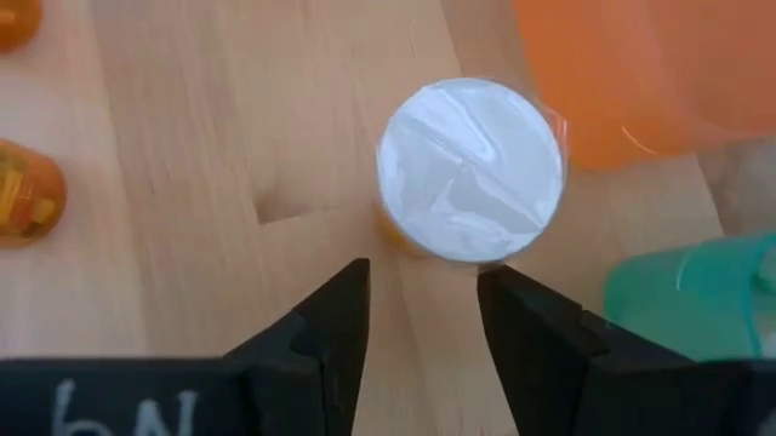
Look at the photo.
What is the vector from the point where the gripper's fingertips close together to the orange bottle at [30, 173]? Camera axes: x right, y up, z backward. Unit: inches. (-5.1, 1.3, -0.8)
